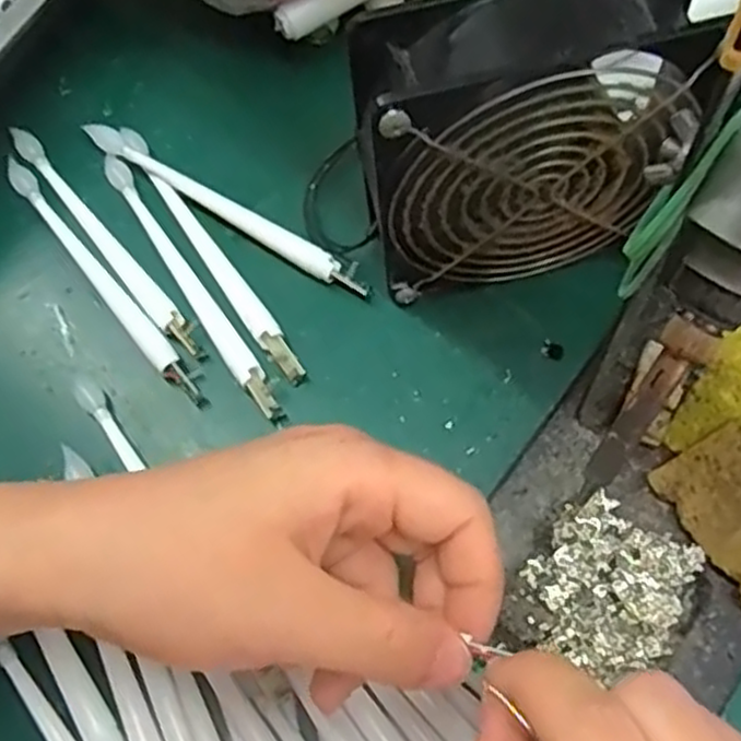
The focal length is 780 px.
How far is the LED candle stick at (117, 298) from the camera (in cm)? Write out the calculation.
Endpoints: (8, 159), (201, 406)
Real span ≈ 13.8 cm
Apparent span = √((201 - 8)² + (406 - 159)²) = 313 px
Distance = focal length × real span / apparent span = 780 × 13.8 / 313 = 34.4 cm
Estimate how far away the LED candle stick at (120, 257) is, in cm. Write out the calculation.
Endpoints: (10, 129), (202, 358)
Real span ≈ 13.5 cm
Apparent span = √((202 - 10)² + (358 - 129)²) = 299 px
Distance = focal length × real span / apparent span = 780 × 13.5 / 299 = 35.2 cm
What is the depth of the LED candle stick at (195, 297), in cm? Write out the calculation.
Endpoints: (104, 157), (280, 420)
Real span ≈ 13.7 cm
Apparent span = √((280 - 104)² + (420 - 157)²) = 316 px
Distance = focal length × real span / apparent span = 780 × 13.7 / 316 = 33.8 cm
